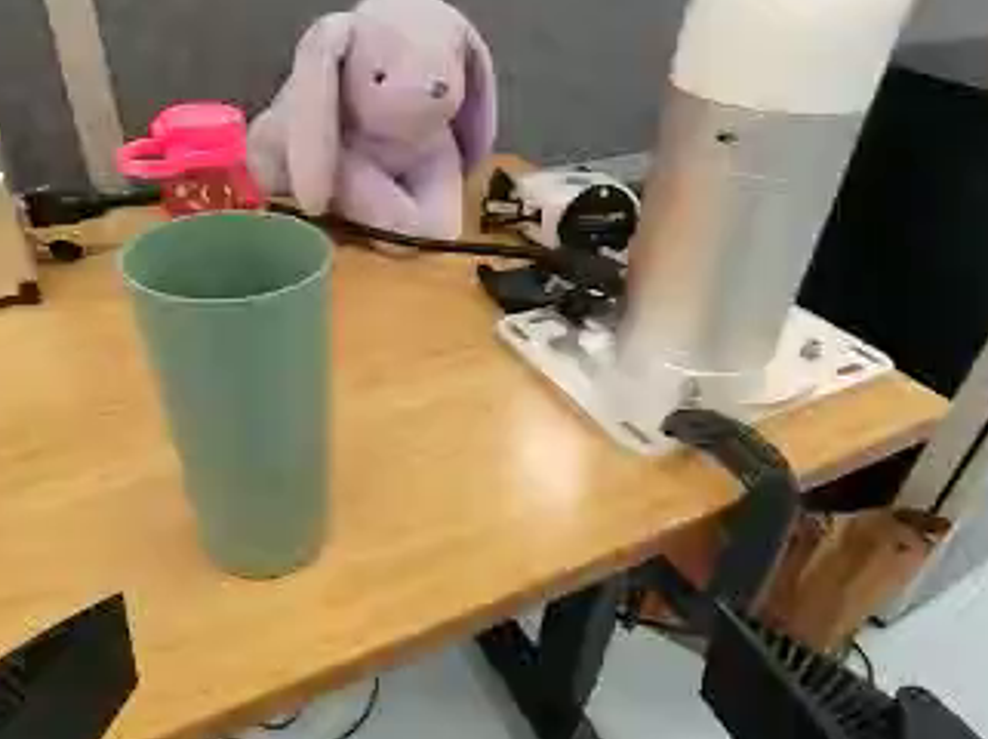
[request] Need the green cup at <232, 309>'s length. [centimeters]
[reply] 17 cm
[request] i need the depth for the plush rabbit
[centimeters]
[reply] 60 cm
[request] What's the camera depth reading for the green cup at <232, 309>, in centimeters?
[reply] 27 cm
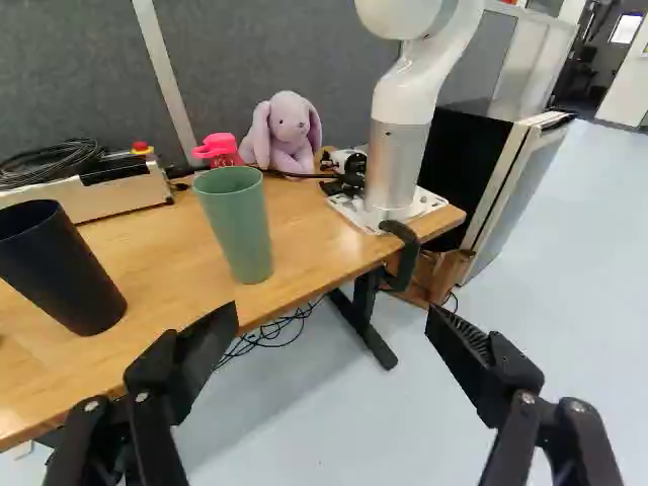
[request] i need the depth for the green cup
[centimeters]
[reply] 31 cm
[request] What's the camera depth reading for the pink bottle, in centimeters?
[reply] 43 cm
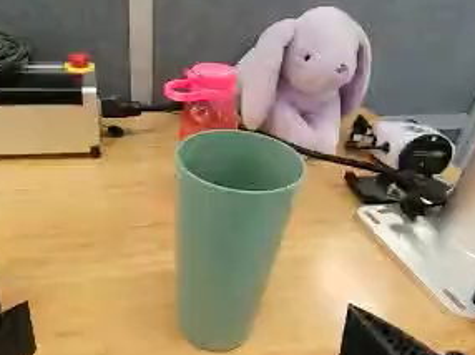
[request] i need the depth for the green cup
[centimeters]
[reply] 23 cm
[request] What's the camera depth reading for the plush rabbit, in centimeters?
[reply] 56 cm
